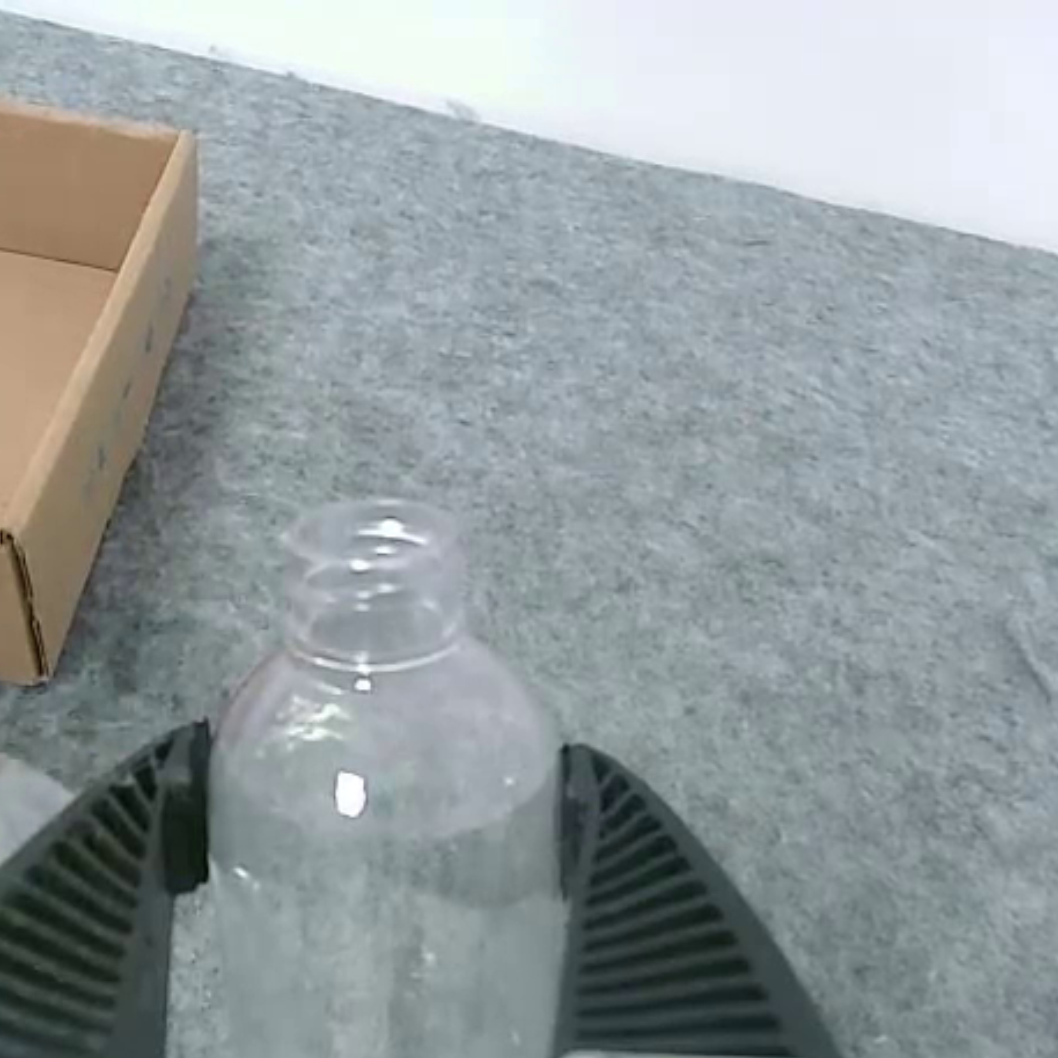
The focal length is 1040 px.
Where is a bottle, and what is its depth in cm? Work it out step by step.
Pixel: (387, 762)
Edges: (211, 805), (556, 805)
Apparent size = 556 - 211 = 345 px
Actual size: about 4.2 cm
Depth = focal length * actual size / apparent size = 1040 * 4.2 / 345 = 12.7 cm
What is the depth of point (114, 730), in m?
0.239
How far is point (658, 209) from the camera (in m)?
0.406
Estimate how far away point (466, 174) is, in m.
0.403
